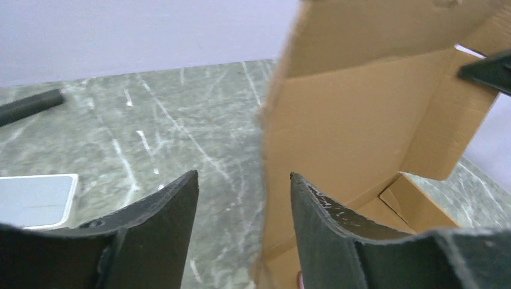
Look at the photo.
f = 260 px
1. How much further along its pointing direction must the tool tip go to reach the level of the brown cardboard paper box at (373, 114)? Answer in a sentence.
Along the gripper's pointing direction, the brown cardboard paper box at (373, 114) lies ahead of the fingertips by 10.7 cm.
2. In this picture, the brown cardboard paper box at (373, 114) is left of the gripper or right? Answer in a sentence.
The brown cardboard paper box at (373, 114) is positioned to the gripper's right.
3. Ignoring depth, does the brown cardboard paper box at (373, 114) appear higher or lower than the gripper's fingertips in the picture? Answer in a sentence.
In the picture, the brown cardboard paper box at (373, 114) appears higher than the gripper's fingertips.
